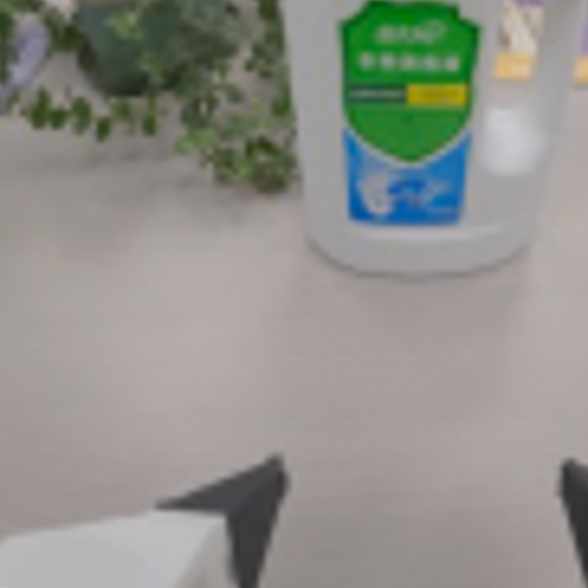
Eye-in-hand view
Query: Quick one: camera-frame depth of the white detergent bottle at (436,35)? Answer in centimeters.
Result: 18.6
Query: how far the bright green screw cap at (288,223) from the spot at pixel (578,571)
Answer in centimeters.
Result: No bright green screw cap in this image.
